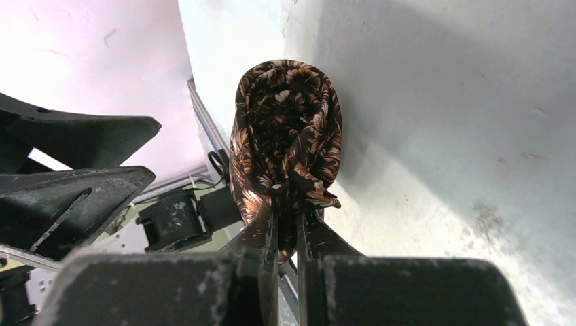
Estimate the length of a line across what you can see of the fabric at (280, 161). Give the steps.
True size ≈ 5.2 cm
Endpoints: (230, 160), (340, 163)
Apparent size = √((340 − 230)² + (163 − 160)²) = 110 px
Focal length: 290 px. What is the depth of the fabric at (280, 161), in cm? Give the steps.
Distance = focal length × true size / apparent size = 290 × 5.2 / 110 = 13.7 cm
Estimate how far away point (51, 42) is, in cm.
47.5
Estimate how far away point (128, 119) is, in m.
0.226
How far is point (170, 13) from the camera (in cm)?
53.3
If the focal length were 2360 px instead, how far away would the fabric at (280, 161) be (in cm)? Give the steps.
Distance = focal length × true size / apparent size = 2360 × 5.2 / 110 = 111.6 cm
